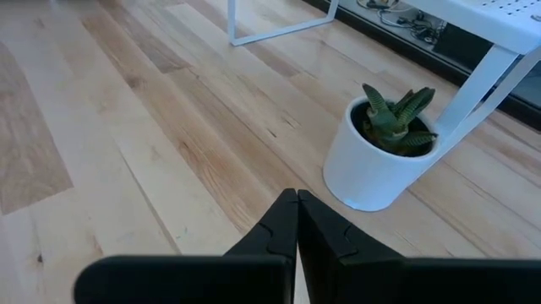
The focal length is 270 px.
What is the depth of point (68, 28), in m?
0.380
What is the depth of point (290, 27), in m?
0.466
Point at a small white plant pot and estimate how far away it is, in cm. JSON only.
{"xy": [368, 174], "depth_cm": 20.3}
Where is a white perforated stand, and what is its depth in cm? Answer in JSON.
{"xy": [237, 41], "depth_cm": 41.0}
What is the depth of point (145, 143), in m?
0.261
